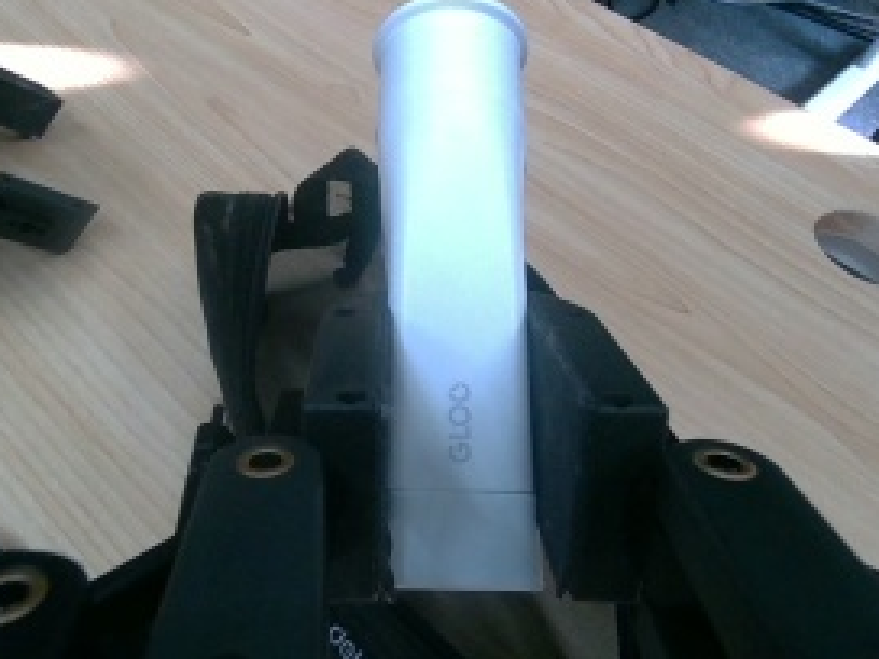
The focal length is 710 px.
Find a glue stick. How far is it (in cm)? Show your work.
Pixel: (450, 240)
Opposite edges: (388, 294), (524, 291)
Span in pixels = sqrt((524 - 388)^2 + (294 - 291)^2) = 136 px
Actual span: about 2.1 cm
Depth = focal length * actual span / span in pixels = 710 * 2.1 / 136 = 11.0 cm
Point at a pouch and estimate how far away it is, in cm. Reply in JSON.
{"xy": [240, 282], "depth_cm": 19.1}
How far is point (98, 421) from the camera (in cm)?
24.0
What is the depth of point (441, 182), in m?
0.115
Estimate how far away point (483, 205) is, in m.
0.113
